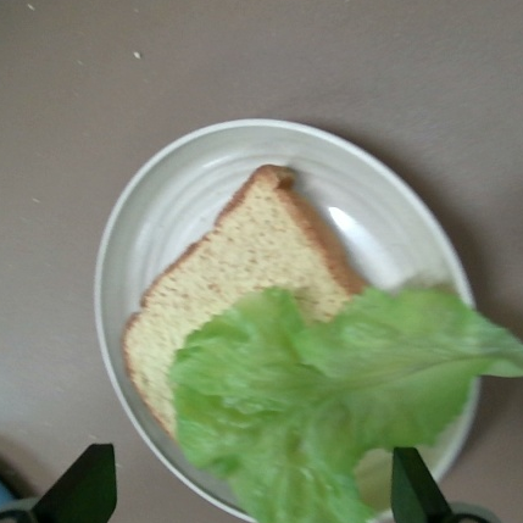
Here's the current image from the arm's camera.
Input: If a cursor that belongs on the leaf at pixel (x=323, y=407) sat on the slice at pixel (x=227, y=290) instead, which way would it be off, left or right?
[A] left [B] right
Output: A
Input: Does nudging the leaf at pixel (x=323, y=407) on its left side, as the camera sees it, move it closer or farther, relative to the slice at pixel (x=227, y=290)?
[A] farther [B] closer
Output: A
